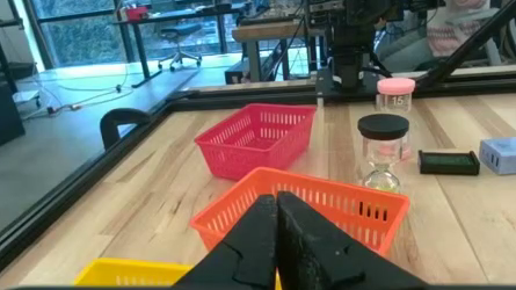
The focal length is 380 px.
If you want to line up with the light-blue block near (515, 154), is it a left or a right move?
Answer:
Right.
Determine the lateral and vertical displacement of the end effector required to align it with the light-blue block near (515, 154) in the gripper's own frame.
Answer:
Right: 11.5 in and down: 3.8 in.
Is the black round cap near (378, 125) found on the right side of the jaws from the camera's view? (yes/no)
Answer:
Yes.
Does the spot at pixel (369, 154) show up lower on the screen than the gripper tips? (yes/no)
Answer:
No.
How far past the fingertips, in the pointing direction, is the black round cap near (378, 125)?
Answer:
9.4 in.
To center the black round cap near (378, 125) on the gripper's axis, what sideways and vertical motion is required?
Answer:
Right: 4.5 in and down: 1.9 in.
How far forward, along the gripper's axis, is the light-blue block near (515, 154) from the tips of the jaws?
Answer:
11.4 in.
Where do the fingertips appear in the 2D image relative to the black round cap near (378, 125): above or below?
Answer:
Below.
